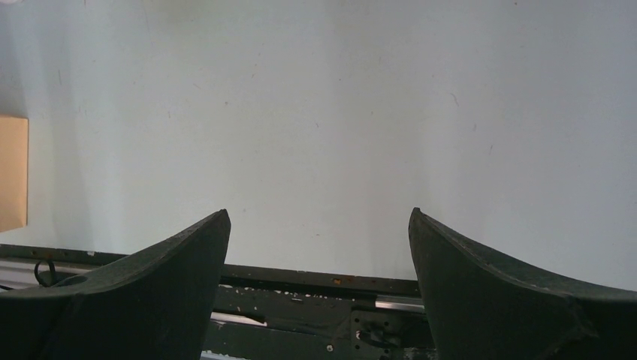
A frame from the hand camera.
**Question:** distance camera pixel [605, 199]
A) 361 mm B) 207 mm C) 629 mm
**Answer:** A) 361 mm

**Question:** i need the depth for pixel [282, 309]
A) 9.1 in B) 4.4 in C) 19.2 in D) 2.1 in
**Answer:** C) 19.2 in

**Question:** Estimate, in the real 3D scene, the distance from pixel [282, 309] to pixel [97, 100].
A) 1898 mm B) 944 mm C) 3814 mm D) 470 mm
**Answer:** D) 470 mm

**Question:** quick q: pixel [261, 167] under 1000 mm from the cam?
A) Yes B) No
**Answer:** A) Yes

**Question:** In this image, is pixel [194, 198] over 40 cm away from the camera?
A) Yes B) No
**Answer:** A) Yes

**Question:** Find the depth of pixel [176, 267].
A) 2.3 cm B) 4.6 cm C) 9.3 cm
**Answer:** C) 9.3 cm

